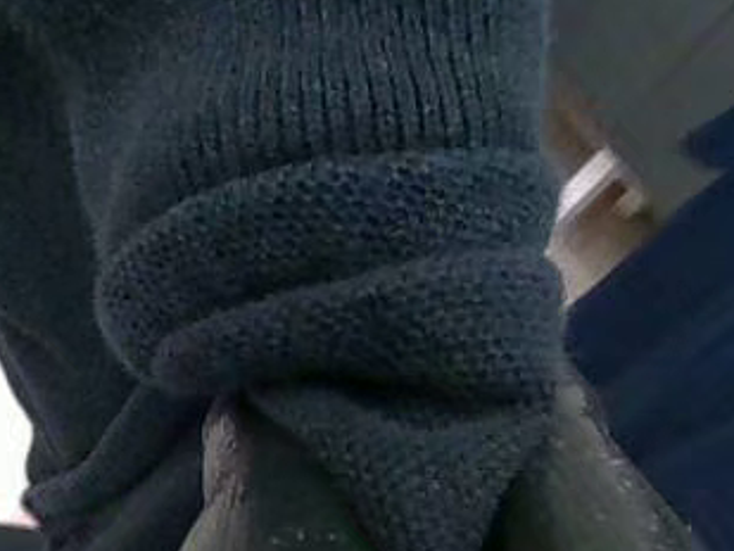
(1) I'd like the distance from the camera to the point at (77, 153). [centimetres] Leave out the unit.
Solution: 9.3
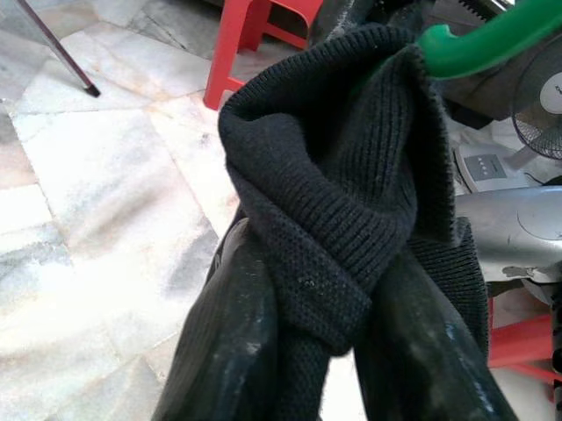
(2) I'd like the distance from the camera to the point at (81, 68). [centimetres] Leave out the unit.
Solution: 96.2
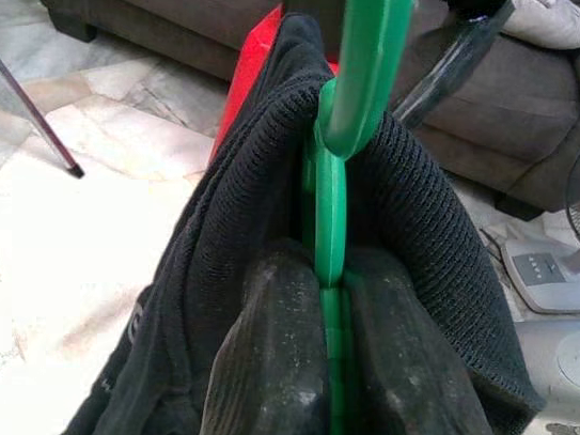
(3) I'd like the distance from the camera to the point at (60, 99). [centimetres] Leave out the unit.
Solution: 123.4
